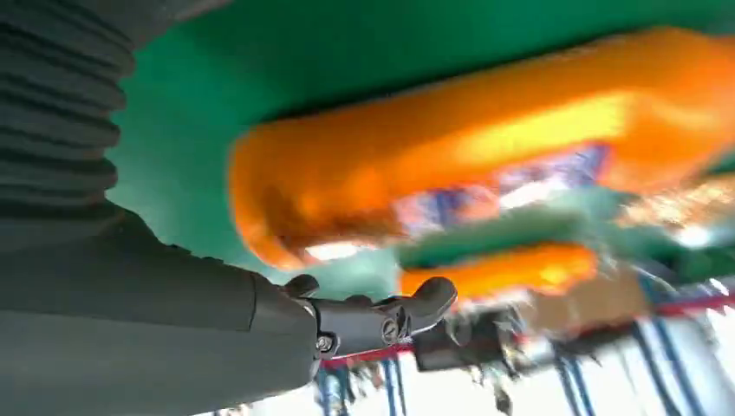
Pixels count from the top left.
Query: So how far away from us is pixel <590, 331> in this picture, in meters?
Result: 0.743m
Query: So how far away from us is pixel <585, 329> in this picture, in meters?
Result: 0.746m
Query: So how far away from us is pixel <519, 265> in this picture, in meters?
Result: 0.499m
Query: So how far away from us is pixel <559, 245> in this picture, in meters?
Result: 0.501m
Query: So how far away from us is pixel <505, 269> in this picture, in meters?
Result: 0.503m
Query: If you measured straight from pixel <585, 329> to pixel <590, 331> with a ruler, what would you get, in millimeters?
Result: 10mm
